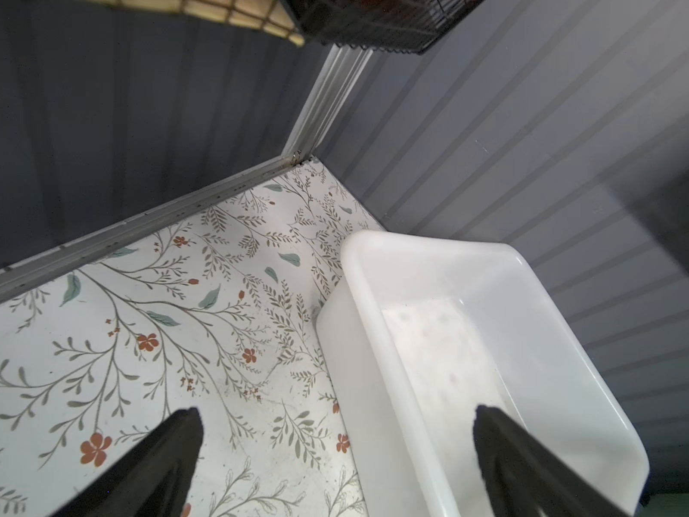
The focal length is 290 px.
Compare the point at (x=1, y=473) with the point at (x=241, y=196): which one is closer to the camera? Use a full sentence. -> Comparing how far the point at (x=1, y=473) and the point at (x=241, y=196) are from the camera, the nearer is the point at (x=1, y=473).
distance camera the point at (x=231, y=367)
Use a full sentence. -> By my estimate, the point at (x=231, y=367) is 27.4 cm from the camera.
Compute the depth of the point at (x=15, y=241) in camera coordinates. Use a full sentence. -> Relative to the camera, the point at (x=15, y=241) sits at a depth of 23.8 cm.
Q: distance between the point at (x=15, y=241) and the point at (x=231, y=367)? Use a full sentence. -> The distance separating the point at (x=15, y=241) and the point at (x=231, y=367) is roughly 21.2 cm.
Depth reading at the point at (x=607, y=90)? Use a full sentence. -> The distance between the lens and the point at (x=607, y=90) is 37.2 cm.
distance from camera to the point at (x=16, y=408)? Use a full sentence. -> By my estimate, the point at (x=16, y=408) is 18.5 cm from the camera.
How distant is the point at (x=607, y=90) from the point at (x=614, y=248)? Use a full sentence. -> The point at (x=607, y=90) lies at a distance from the point at (x=614, y=248) of about 20.6 cm.
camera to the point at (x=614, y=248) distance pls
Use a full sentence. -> From the viewpoint of this photo, the point at (x=614, y=248) is 44.0 cm away.
